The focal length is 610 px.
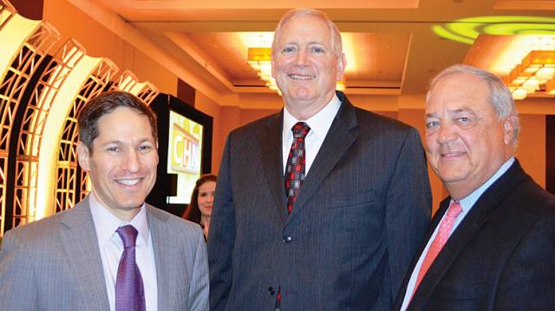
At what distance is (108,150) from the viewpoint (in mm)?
1749

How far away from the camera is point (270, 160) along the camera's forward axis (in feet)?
7.11

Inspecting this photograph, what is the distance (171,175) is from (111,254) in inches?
250

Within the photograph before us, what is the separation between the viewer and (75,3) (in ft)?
22.2

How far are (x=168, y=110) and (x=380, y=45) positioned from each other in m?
3.60

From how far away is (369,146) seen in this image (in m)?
2.05

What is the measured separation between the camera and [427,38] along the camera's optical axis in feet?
27.9

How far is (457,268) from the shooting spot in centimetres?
164

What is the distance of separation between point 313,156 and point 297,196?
16 cm

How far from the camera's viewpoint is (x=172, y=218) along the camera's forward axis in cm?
202

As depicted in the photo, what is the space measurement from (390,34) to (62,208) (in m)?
5.73

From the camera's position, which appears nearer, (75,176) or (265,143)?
(265,143)

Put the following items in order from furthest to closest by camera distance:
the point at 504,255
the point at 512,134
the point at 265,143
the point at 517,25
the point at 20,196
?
the point at 517,25, the point at 20,196, the point at 265,143, the point at 512,134, the point at 504,255

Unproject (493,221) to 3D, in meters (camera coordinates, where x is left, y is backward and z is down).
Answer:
(-0.59, -1.65, 0.18)

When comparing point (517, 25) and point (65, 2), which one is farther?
point (517, 25)

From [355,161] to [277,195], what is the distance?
287mm

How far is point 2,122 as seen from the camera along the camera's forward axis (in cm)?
411

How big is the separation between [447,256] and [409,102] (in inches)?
484

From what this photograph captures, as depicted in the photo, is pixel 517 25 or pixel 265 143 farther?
pixel 517 25

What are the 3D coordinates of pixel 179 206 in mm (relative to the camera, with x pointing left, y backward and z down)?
(1472, -9055, 759)

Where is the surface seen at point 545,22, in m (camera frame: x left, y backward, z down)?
(-3.45, -7.80, -1.72)

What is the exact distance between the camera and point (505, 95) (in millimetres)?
1779

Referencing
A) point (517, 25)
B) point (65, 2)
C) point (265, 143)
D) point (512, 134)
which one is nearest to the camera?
point (512, 134)
